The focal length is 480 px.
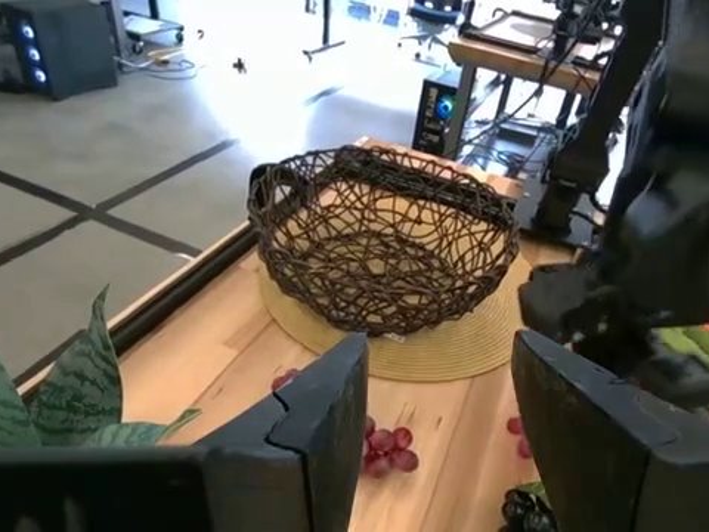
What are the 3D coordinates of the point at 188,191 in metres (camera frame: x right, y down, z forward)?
(-0.792, -0.358, 2.375)

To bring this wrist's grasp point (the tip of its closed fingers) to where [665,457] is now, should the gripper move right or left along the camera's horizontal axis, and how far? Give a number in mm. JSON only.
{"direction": "right", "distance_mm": 17}

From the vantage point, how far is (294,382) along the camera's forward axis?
0.081 metres

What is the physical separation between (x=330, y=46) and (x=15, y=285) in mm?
3676

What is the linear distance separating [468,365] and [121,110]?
3.150m

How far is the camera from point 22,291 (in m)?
1.726

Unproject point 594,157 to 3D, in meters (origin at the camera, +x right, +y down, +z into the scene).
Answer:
(0.335, -0.152, 0.640)

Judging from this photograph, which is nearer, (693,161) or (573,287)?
(693,161)

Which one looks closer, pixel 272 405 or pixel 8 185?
pixel 272 405

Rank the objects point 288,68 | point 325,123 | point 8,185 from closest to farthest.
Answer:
point 8,185, point 325,123, point 288,68

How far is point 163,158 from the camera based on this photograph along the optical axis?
2.607 metres

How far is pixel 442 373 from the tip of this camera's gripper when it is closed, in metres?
0.409

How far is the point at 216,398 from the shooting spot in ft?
1.491

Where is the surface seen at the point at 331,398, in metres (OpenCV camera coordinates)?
(-0.003, 0.020, 0.073)

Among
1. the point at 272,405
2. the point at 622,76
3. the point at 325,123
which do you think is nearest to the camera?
the point at 272,405

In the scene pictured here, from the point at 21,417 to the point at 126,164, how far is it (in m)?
2.580

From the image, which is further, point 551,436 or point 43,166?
point 43,166

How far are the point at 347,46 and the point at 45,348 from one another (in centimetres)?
414.1

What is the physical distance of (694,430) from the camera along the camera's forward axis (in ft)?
0.190

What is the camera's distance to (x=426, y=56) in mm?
4615

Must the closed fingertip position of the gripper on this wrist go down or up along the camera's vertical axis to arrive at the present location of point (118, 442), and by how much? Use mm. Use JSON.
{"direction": "down", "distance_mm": 49}

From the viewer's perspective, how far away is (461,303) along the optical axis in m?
0.496

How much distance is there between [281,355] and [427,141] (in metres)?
2.424

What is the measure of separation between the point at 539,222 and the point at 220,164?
218.3cm

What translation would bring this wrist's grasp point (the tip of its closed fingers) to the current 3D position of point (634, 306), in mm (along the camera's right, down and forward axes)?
(157, 5, 178)

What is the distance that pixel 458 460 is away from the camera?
1.379ft

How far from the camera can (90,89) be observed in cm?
320.0
